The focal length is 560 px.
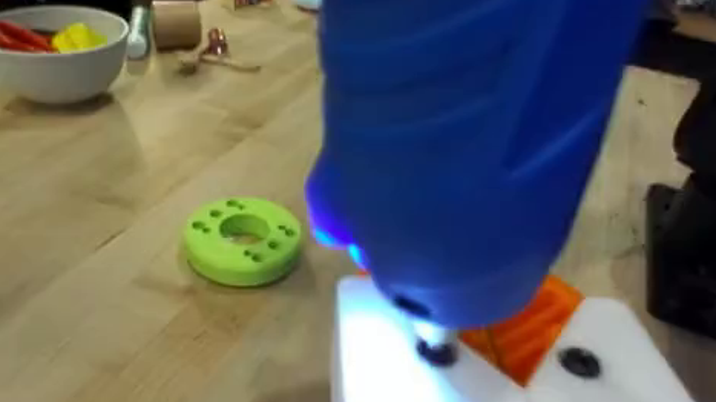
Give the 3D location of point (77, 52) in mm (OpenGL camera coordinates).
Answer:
(-271, 143, -522)

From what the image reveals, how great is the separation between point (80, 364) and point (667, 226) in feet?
1.509

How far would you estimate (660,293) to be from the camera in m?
0.438

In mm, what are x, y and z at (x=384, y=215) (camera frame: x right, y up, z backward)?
(5, -3, -106)

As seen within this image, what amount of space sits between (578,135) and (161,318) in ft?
1.058

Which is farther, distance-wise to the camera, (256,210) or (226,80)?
(226,80)

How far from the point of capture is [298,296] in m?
0.393

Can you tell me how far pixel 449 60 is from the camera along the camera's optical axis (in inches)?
3.51

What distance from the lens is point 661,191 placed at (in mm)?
562

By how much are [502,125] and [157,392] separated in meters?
0.289

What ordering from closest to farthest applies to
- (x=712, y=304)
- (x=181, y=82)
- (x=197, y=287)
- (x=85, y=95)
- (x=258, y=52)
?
(x=197, y=287) → (x=712, y=304) → (x=85, y=95) → (x=181, y=82) → (x=258, y=52)

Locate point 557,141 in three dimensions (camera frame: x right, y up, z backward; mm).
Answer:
(33, 10, -96)

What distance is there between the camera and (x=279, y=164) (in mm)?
536

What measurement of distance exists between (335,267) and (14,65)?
37.5 cm

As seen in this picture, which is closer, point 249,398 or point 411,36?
point 411,36

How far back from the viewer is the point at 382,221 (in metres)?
0.107

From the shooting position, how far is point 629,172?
61.3 cm

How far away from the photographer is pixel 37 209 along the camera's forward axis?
0.432 meters

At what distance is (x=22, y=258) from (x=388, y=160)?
1.253 ft

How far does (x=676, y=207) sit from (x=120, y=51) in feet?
1.773

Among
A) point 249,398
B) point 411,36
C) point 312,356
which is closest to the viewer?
point 411,36

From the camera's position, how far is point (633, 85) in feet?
2.751

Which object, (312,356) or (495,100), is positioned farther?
(312,356)
